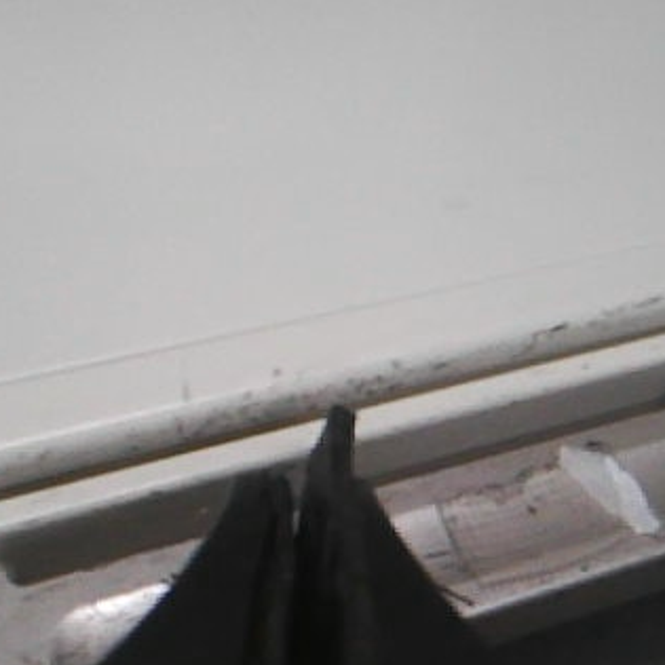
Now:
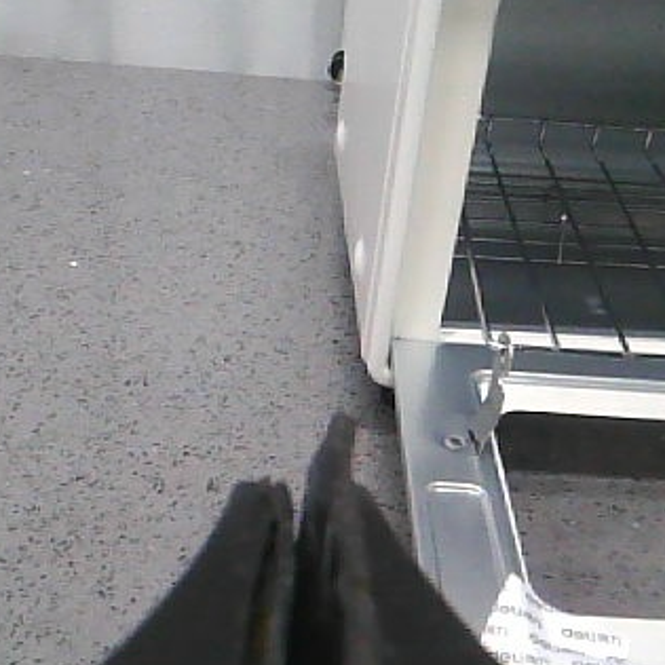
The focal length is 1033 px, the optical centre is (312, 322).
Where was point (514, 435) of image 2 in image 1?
out of view
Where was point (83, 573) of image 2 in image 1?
out of view
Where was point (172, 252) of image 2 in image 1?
out of view
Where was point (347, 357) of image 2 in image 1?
out of view
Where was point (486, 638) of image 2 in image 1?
out of view
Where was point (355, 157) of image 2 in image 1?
out of view
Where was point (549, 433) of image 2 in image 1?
out of view
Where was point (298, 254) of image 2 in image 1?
out of view
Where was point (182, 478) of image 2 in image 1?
out of view
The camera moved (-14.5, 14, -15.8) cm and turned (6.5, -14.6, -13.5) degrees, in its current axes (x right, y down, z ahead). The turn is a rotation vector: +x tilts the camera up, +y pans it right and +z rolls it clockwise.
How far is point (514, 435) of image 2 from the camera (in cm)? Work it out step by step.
Same point in image 1: out of view, so can't triangulate
Estimated depth ≈ 40.7 cm
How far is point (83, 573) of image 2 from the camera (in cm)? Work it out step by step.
Same point in image 1: out of view, so can't triangulate
Estimated depth ≈ 33.3 cm
